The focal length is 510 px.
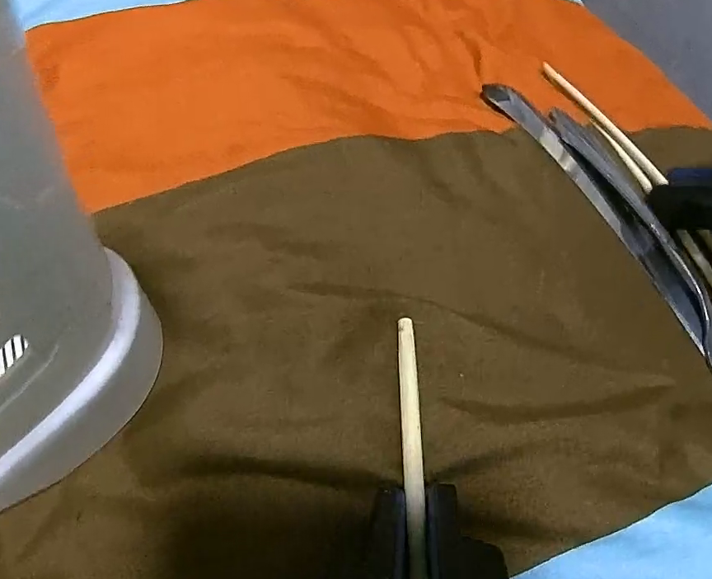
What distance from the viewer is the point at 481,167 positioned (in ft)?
0.631

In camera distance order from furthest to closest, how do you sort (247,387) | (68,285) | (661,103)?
(661,103)
(247,387)
(68,285)

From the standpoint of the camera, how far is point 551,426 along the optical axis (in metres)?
0.128

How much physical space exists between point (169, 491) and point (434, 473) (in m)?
0.070

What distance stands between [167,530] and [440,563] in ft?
0.235

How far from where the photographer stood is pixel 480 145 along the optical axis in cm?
20.1

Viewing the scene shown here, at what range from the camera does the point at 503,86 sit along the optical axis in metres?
0.229

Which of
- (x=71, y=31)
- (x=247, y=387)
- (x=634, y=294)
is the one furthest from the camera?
(x=71, y=31)

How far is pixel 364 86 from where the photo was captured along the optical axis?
0.218 m

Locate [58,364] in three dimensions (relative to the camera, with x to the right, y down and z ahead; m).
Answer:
(-0.073, 0.015, 0.108)

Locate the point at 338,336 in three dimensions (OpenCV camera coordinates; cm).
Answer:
(-0.5, 1.3, 14.3)

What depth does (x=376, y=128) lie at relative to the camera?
199 mm

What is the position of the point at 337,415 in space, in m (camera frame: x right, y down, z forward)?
(-0.005, 0.033, 0.129)

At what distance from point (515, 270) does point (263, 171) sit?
0.313ft

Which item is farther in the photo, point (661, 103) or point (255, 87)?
point (661, 103)

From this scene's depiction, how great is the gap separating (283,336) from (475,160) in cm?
10.6

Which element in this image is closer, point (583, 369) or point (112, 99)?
point (583, 369)

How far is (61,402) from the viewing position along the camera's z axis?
0.376 ft

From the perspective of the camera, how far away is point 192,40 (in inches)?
9.01

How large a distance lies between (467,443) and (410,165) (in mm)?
107

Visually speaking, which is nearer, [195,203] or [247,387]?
[247,387]

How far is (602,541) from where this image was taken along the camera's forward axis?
0.113m

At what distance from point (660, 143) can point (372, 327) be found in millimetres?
202
